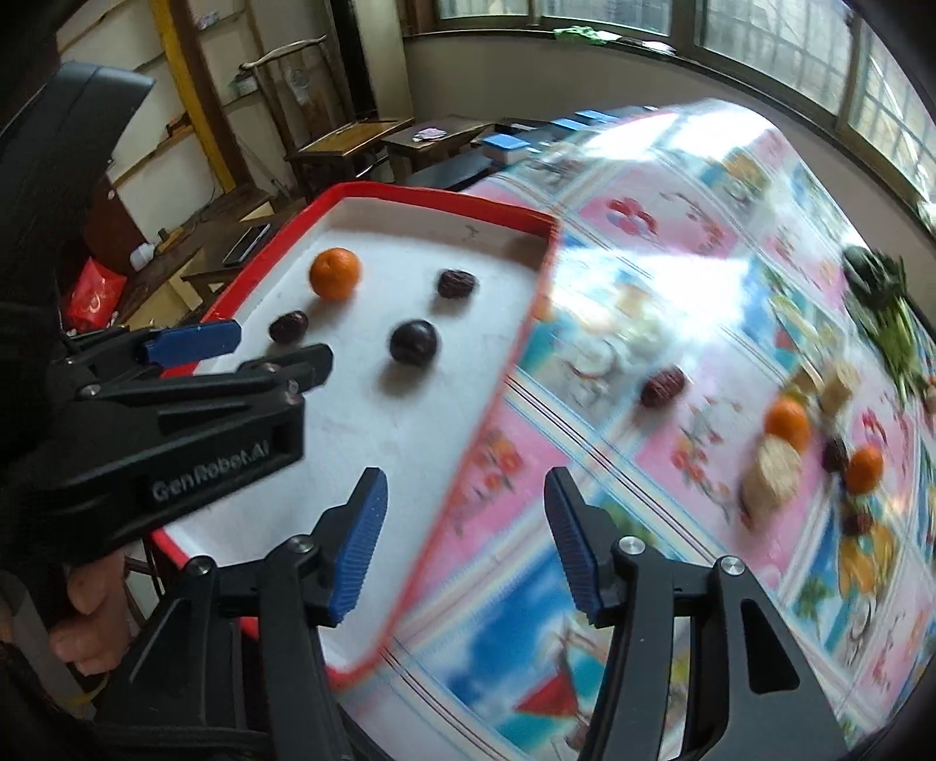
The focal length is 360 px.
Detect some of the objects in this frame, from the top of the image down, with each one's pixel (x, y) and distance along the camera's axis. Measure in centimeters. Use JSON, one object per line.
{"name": "wooden chair", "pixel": [323, 148], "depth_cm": 112.2}
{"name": "blue box", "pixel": [503, 149], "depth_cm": 29.1}
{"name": "wooden stool", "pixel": [406, 156], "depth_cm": 107.1}
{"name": "smartphone", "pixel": [251, 239], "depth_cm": 82.1}
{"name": "white tray with red rim", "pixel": [477, 268], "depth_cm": 24.3}
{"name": "orange fruit", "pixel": [334, 273], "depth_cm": 21.1}
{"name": "dark round fruit", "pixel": [451, 284], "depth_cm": 21.7}
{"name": "dark round fruit", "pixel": [415, 342], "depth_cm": 19.1}
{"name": "dried red date", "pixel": [662, 387], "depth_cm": 17.3}

